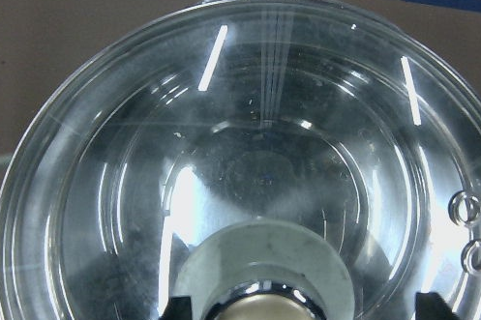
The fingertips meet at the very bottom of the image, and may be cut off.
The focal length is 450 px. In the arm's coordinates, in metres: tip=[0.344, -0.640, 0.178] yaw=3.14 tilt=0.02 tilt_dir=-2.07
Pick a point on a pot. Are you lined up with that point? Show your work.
Pot: at (129, 190)
Going straight down, the gripper lands at: (302, 312)
Error right in the image: about -0.080 m
Error up in the image: about 0.034 m
Image right, in the arm's axes = (cos(yaw), sin(yaw)) = (cos(3.14), sin(3.14)) = (-1.000, 0.002)
Image up, in the arm's axes = (-sin(yaw), cos(yaw)) = (-0.002, -1.000)
Move = error right * image right + error up * image up = -0.080 * (-1.000, 0.002) + 0.034 * (-0.002, -1.000) = (0.080, -0.034) m
New position = tip + move = (0.344, -0.640) + (0.080, -0.034) = (0.424, -0.674) m
Length of the move = sqrt(0.080^2 + (-0.034)^2) = 0.087 m
Lined up (within 0.02 m)? 0.087 >= 0.02, so no
